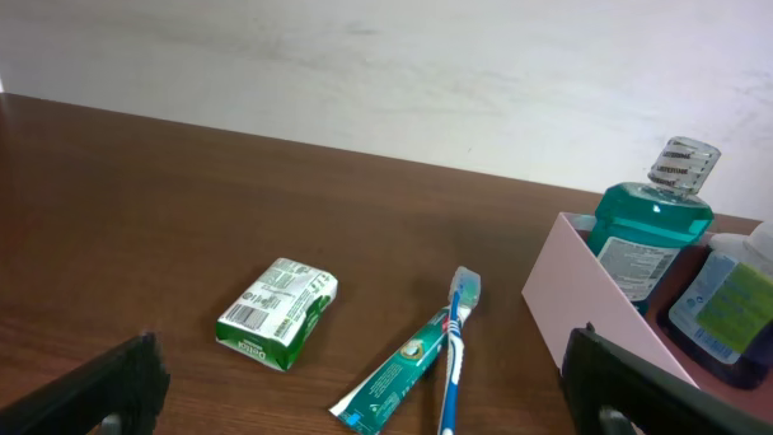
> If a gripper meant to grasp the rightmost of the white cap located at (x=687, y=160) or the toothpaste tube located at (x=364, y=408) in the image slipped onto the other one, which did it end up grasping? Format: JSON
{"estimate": "the toothpaste tube"}
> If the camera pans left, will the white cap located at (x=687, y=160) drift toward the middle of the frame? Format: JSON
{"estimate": "no"}
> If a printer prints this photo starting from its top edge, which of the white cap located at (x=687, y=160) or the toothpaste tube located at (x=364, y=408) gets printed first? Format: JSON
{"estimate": "the white cap"}
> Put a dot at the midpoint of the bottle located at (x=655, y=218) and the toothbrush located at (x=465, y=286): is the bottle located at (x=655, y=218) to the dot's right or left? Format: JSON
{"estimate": "right"}
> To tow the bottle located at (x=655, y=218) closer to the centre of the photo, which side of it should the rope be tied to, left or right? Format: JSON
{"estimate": "left"}
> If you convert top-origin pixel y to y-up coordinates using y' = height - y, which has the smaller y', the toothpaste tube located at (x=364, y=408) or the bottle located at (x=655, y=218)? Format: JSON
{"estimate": "the toothpaste tube"}
